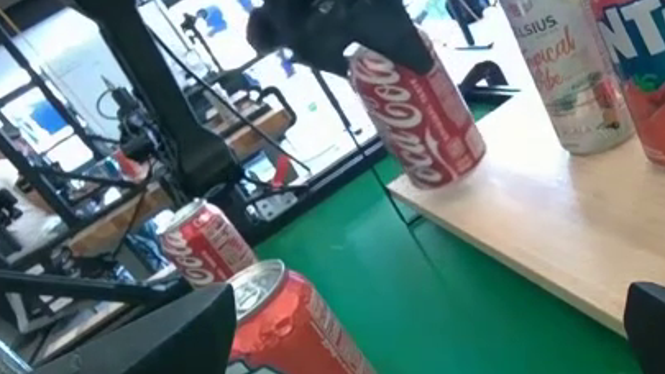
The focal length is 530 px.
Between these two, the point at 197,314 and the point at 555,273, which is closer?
the point at 197,314

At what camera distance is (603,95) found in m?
0.332

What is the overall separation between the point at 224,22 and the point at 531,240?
310.0cm

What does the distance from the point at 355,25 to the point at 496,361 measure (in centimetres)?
22.1

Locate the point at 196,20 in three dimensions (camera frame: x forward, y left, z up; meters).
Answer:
(3.123, 0.742, 0.919)

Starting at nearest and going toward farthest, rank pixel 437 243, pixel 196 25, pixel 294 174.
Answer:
1. pixel 437 243
2. pixel 294 174
3. pixel 196 25

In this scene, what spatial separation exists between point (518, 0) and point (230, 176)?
47.5 centimetres

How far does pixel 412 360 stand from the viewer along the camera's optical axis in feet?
1.156

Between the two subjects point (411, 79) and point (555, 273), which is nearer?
point (555, 273)

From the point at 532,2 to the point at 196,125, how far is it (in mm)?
444

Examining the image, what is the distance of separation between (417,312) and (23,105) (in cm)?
310.4

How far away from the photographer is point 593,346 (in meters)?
0.275

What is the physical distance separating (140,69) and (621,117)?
48.4 centimetres

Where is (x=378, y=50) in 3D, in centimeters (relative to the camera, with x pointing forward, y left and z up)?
(34.4, -3.0, 8.7)

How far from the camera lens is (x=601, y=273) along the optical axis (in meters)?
0.255

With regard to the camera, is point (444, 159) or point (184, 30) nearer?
point (444, 159)

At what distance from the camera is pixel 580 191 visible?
32.7 centimetres

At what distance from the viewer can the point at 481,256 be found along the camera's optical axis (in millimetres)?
406

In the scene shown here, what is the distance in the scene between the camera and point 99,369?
0.232 feet

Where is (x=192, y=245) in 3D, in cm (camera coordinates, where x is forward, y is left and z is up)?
(48.7, 12.2, -5.3)

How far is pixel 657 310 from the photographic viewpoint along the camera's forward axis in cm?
9.3

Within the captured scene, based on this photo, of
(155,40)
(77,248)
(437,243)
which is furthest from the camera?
(77,248)

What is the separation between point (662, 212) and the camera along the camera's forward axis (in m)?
0.266
